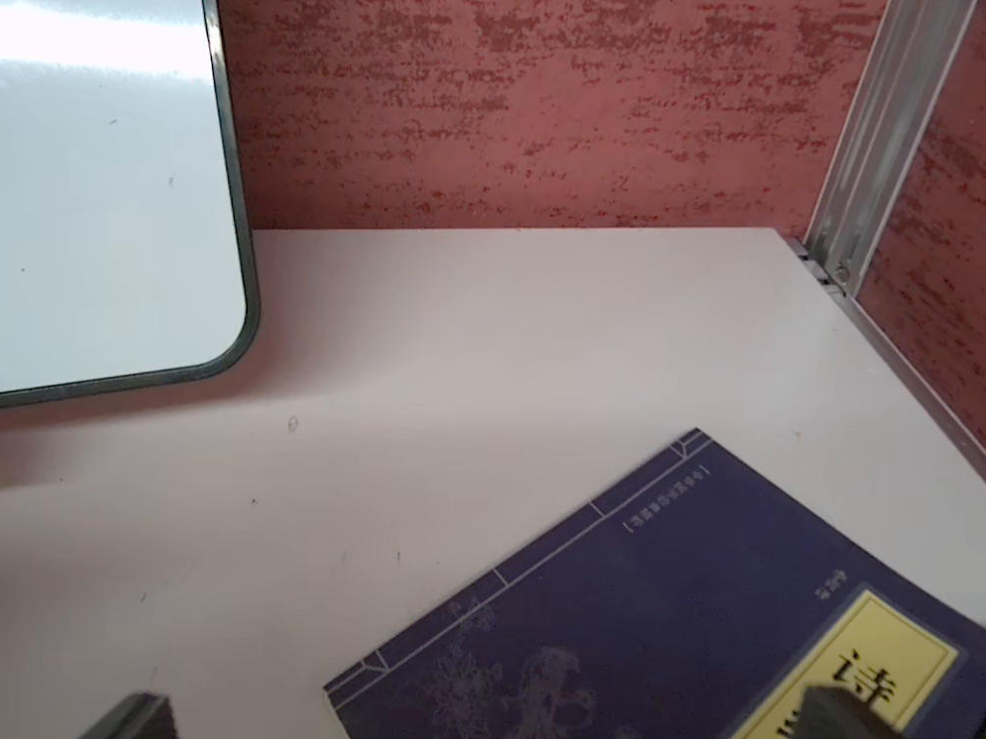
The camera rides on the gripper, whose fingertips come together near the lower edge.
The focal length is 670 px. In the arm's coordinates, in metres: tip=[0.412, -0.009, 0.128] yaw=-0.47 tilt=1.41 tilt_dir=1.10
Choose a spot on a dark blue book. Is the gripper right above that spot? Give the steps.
Dark blue book: at (615, 696)
Where the gripper would land: below the image
Error right in the image ≈ 0.043 m
Error up in the image ≈ 0.064 m
Image right, in the arm's axes = (cos(yaw), sin(yaw)) = (cos(-0.47), sin(-0.47)) = (0.892, -0.453)
Image up, in the arm's axes = (-sin(yaw), cos(yaw)) = (0.453, 0.892)
Move = error right × image right + error up × image up = 0.043 × (0.892, -0.453) + 0.064 × (0.453, 0.892) = (0.067, 0.038) m
Target = tip + move = (0.412, -0.009) + (0.067, 0.038) = (0.479, 0.029) m
Distance to move = √(0.067² + 0.038²) = 0.077 m
Lined up (within 0.02 m)? 0.077 ≥ 0.02, so no
